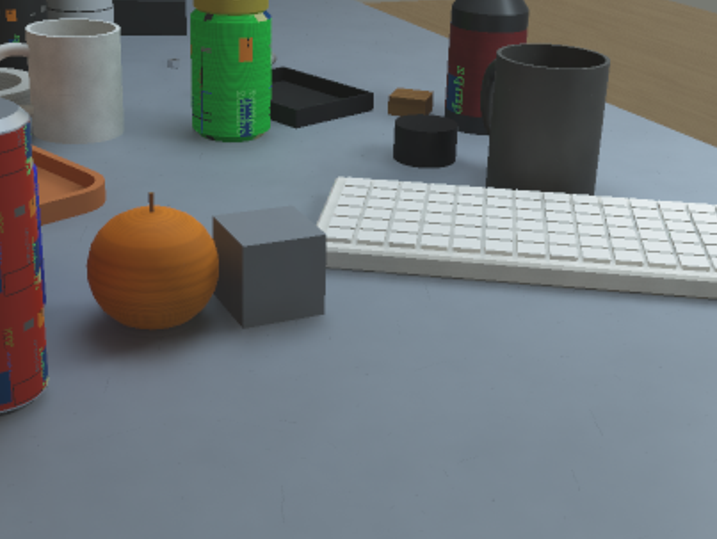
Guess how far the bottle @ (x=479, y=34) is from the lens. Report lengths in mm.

907 mm

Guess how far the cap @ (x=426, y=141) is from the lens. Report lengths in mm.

844 mm

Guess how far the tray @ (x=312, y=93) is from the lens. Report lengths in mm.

1028 mm

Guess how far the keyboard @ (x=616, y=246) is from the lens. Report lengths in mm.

678 mm

